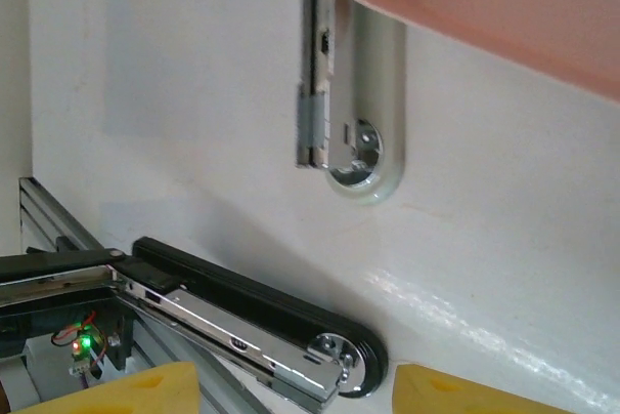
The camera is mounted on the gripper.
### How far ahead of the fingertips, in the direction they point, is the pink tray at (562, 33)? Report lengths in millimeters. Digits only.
66

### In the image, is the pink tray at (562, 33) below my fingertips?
no

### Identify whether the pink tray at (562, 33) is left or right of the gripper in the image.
right

